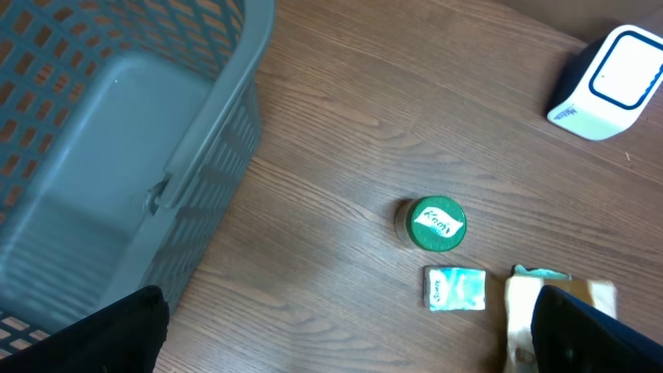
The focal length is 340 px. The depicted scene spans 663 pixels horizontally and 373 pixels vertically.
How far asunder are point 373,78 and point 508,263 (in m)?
0.326

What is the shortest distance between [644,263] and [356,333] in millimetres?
424

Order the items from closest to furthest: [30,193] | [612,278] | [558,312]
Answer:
1. [558,312]
2. [30,193]
3. [612,278]

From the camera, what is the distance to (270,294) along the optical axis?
45.3 centimetres

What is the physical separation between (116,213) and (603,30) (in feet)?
2.358

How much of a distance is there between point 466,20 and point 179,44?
0.409m

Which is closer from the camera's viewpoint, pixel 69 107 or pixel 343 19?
pixel 69 107

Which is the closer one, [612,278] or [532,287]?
[532,287]

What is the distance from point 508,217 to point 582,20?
0.306 metres

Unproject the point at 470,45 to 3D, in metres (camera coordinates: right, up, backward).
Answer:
(0.208, 0.215, -0.504)

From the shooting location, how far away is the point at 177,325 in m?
0.444

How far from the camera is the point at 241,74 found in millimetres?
197

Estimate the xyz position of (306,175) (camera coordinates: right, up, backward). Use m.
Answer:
(-0.037, 0.017, -0.472)

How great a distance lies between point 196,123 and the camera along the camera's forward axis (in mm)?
193

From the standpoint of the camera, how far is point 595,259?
475mm

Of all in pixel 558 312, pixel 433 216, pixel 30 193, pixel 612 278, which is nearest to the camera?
pixel 558 312

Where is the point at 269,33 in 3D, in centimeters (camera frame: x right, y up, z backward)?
(-3.8, 9.3, -20.2)

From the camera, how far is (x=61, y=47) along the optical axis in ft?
1.229

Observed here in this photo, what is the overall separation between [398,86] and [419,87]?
31mm

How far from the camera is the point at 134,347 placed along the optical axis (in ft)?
0.259

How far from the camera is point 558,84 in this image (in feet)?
1.645

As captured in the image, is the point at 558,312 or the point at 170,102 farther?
the point at 170,102

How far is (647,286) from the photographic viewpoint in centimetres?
47.3
